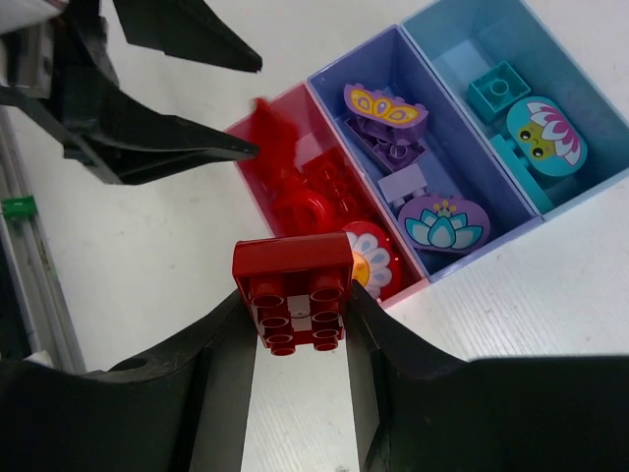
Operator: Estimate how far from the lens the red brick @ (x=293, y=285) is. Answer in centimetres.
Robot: I'd say 11.8 cm.
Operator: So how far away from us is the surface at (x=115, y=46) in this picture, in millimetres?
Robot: It's 413 mm away.
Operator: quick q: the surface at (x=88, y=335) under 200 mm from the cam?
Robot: no
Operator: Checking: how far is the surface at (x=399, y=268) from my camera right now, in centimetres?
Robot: 27.2 cm, roughly.
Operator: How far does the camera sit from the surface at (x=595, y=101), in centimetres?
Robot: Depth: 24.0 cm.
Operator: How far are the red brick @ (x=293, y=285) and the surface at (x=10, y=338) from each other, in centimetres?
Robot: That's roughly 38.9 cm.
